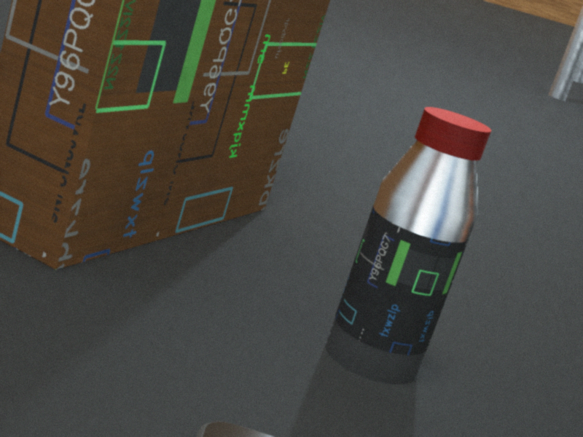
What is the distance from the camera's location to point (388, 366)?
1.513 feet

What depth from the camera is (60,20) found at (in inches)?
17.70

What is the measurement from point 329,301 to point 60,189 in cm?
15.2

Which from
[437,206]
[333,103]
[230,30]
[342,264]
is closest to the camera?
[437,206]

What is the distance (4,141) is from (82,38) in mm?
64

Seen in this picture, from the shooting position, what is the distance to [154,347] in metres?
0.430

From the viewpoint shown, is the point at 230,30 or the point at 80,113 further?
the point at 230,30

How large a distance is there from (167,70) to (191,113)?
0.130 feet

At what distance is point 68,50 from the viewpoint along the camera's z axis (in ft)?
1.476

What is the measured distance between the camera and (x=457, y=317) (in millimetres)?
572

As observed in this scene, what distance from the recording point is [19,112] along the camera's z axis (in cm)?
46.7

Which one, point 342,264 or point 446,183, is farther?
point 342,264

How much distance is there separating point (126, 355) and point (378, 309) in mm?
111

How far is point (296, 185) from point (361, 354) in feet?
0.908

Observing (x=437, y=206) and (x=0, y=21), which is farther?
(x=0, y=21)

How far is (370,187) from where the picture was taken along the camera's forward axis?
0.779 meters

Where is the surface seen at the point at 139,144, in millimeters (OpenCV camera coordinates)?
(-71, -34, 489)

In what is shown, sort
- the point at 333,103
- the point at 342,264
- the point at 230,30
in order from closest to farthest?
the point at 230,30
the point at 342,264
the point at 333,103

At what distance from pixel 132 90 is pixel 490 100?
1009 millimetres

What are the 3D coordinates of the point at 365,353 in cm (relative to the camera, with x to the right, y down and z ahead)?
(3.2, 5.9, 46.0)

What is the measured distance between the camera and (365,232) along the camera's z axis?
0.463 metres

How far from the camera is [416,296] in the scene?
0.451 metres

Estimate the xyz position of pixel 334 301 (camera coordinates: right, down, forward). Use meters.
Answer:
(0.022, 0.043, 0.539)
